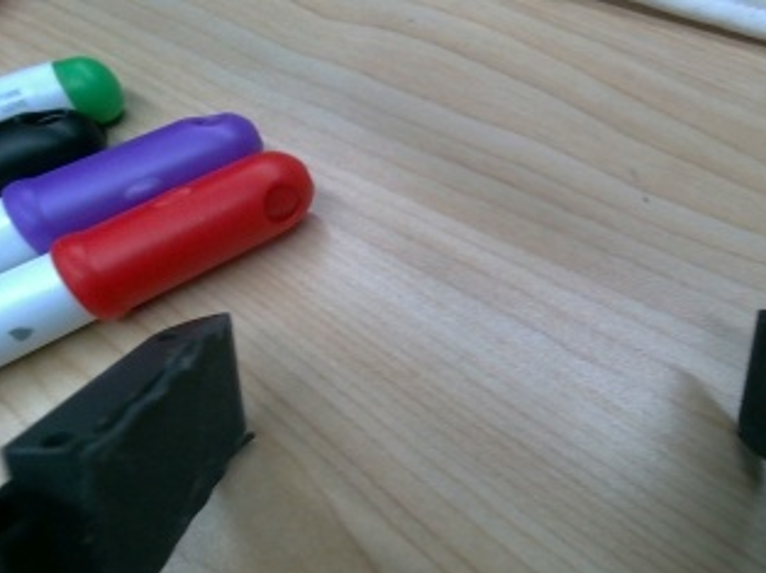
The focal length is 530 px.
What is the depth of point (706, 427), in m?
0.10
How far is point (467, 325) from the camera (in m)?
0.11
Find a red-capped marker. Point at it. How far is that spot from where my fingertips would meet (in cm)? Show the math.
Where the fingertips would meet: at (487, 323), depth ≈ 11.2 cm
Red-capped marker: at (118, 262), depth ≈ 9.7 cm
Forward = object depth − fingertip depth = 9.7 − 11.2 = -1.5 cm
Right of the fingertips ≈ -6.9 cm
Down from the fingertips ≈ -1.2 cm
Distance = √(forward² + right² + down²) = √((-1.5)² + (-6.9)² + (-1.2)²) = 7.2 cm
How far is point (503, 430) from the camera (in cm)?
9.7
